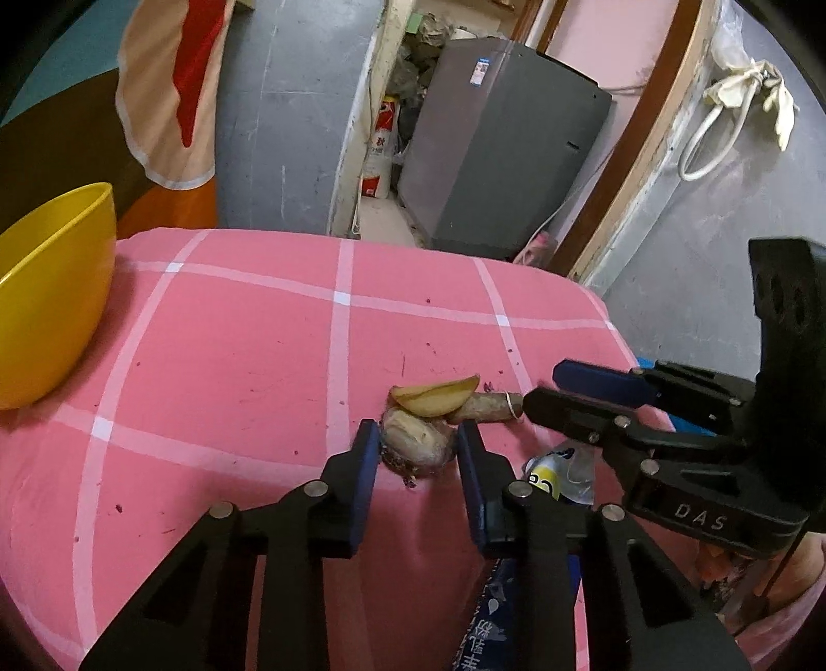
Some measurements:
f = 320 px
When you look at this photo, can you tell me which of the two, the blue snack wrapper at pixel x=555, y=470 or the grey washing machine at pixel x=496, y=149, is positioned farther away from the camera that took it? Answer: grey washing machine
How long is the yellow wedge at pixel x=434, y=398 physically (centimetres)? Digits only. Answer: 3.3
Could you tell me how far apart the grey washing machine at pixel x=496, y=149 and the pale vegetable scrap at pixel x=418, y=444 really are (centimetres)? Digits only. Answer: 102.1
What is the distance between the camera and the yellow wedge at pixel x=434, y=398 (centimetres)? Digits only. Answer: 13.1
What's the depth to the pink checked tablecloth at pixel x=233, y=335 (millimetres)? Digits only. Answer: 134
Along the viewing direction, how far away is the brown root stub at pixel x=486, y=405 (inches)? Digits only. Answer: 5.7
